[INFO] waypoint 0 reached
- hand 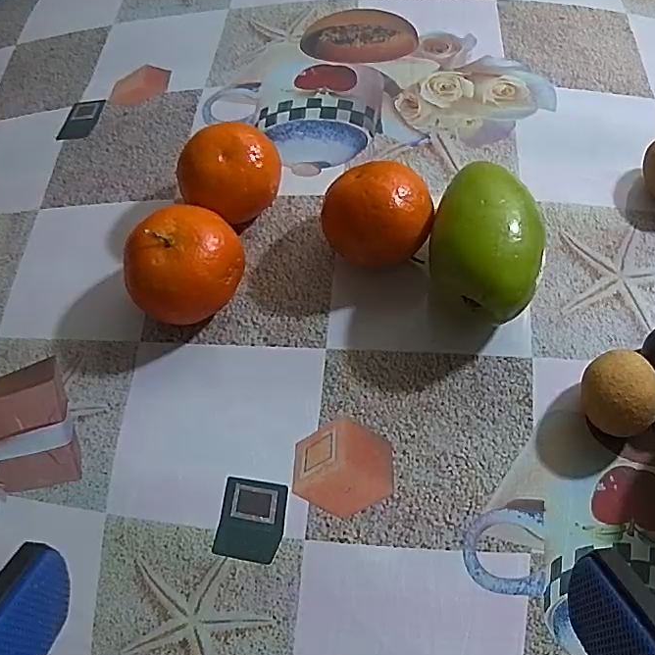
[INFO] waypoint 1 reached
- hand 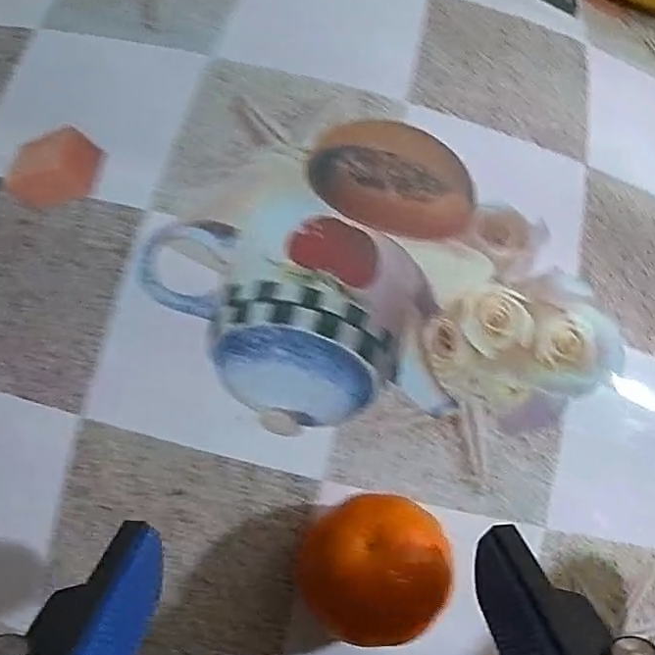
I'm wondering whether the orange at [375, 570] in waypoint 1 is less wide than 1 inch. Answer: No
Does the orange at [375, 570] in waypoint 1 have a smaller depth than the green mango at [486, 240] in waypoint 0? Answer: Yes
